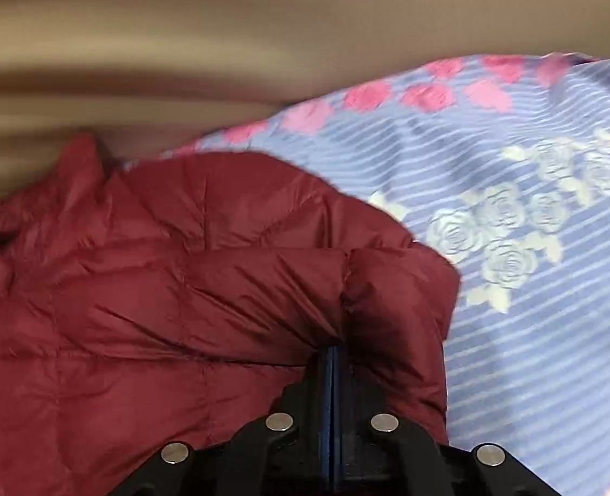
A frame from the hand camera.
**Estimate the camera's range to the point at column 182, row 140.**
21.5 cm

**what is distance of the point at column 82, row 322 to the camera**
10.9 cm

**For this image, determine the depth of the point at column 208, row 309.**
11.2 cm

**Kindly provide the distance between the point at column 82, row 322 and the point at column 182, row 140.**
14.7 cm

**Can you tell if the point at column 583, row 245 is closer to the camera than the point at column 451, row 181? (yes/no)**
yes

